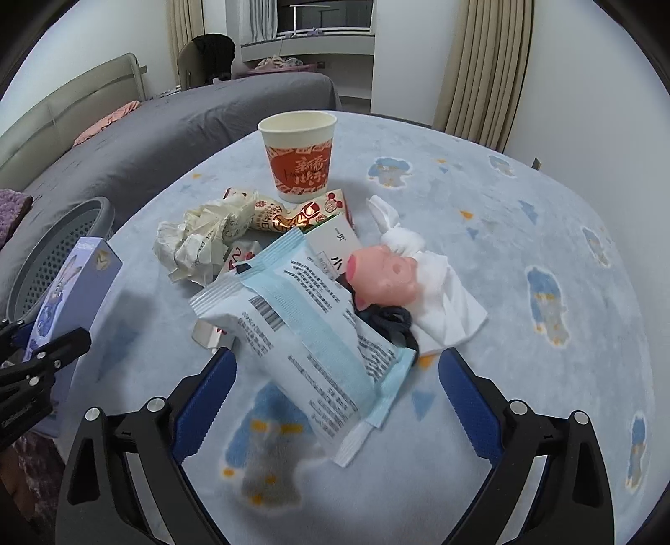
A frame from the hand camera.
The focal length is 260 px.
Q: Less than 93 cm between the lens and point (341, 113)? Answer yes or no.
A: yes
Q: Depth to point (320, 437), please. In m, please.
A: Close to 0.109 m.
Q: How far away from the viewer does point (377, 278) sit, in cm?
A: Maybe 13.9 cm.
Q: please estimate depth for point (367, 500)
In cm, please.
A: I'd say 9.9 cm.
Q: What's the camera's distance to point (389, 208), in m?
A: It's roughly 0.189 m from the lens.
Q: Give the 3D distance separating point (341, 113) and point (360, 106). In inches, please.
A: 77.0 in or so.
